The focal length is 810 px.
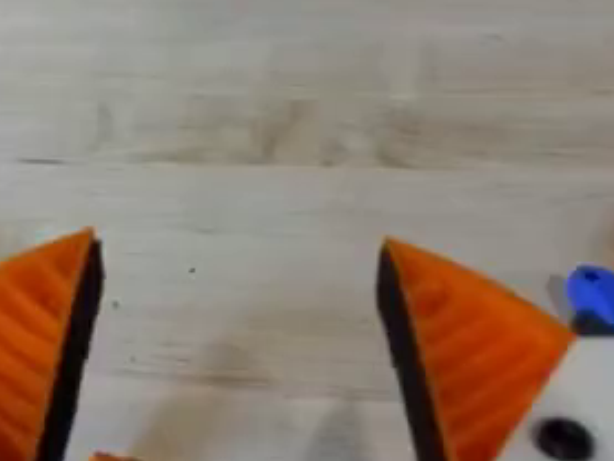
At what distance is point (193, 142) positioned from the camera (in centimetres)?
50.5

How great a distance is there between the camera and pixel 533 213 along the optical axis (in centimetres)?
46.4

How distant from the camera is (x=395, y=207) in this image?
47.5cm

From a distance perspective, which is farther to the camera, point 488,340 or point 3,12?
point 3,12

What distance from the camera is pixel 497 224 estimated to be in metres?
0.46

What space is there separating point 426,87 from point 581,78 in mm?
88

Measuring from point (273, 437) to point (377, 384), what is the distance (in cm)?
6.2

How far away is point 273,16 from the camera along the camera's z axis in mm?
533

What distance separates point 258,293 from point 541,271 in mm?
155

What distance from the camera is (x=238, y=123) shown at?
0.51 m

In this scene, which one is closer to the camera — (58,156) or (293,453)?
(293,453)

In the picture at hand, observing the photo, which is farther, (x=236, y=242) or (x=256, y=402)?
(x=236, y=242)

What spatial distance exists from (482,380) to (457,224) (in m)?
0.33

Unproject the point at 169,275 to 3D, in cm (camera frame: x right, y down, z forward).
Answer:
(-8.2, 2.7, 47.4)

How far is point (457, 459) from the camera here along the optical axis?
129 millimetres

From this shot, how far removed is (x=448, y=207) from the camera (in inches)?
18.56

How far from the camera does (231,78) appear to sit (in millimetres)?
519

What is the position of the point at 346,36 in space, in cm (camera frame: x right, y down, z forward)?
(2.4, -12.3, 52.1)

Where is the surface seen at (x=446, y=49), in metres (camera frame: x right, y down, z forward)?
(0.084, -0.110, 0.509)

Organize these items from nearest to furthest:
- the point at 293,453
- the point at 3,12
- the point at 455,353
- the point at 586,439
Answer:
the point at 586,439, the point at 455,353, the point at 293,453, the point at 3,12

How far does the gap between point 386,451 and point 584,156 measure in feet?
0.65

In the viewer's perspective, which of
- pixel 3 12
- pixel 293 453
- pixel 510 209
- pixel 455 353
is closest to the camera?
pixel 455 353

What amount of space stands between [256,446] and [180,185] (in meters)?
0.17
